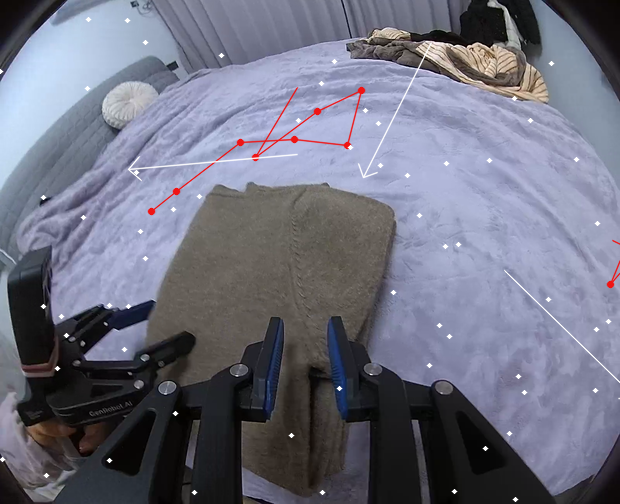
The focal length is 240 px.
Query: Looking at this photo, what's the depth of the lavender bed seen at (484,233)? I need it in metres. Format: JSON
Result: {"estimate_m": 0.192}
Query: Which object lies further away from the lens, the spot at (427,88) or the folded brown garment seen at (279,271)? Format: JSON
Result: {"estimate": "spot at (427,88)"}
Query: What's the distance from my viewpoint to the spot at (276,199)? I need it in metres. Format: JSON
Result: {"estimate_m": 0.247}
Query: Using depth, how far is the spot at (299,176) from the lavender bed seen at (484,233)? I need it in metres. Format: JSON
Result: {"estimate_m": 0.251}
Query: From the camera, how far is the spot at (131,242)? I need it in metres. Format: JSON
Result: {"estimate_m": 0.382}
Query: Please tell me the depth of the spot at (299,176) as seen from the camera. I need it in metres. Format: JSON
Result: {"estimate_m": 0.323}
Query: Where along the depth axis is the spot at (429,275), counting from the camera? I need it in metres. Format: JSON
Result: {"estimate_m": 0.189}
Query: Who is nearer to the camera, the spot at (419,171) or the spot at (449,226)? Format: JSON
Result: {"estimate": "spot at (449,226)"}
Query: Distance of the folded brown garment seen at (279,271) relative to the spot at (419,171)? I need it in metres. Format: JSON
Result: {"estimate_m": 0.227}
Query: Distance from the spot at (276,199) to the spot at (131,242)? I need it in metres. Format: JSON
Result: {"estimate_m": 0.341}
